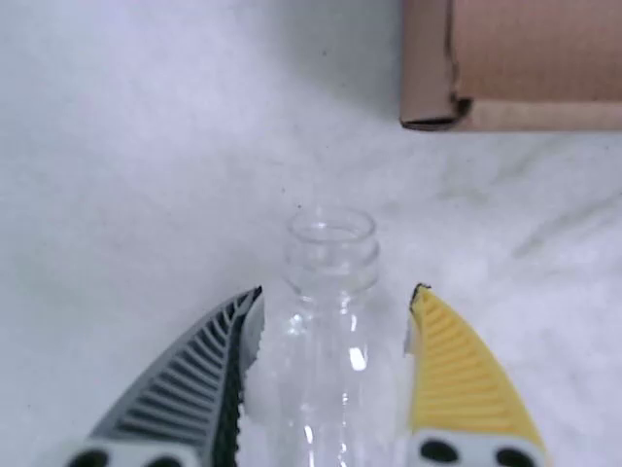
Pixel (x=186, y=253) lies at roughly 13cm from the camera.
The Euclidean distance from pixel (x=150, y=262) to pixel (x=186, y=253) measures 1cm.
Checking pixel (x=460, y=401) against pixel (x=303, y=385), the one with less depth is pixel (x=460, y=401).
